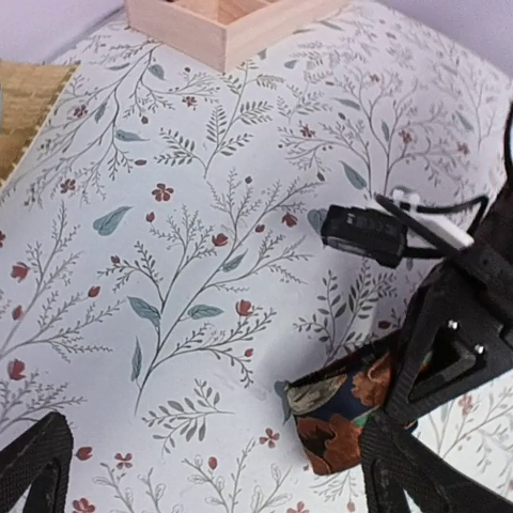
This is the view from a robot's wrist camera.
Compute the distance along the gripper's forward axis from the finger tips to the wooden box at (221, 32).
Still 30.1 centimetres.
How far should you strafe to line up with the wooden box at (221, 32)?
Roughly 0.5 centimetres right for the wooden box at (221, 32).
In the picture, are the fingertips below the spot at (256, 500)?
No.
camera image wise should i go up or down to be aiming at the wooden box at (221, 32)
Shift up, then it points at the wooden box at (221, 32).
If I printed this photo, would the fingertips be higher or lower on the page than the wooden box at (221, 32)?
In the photo, the fingertips appear lower than the wooden box at (221, 32).
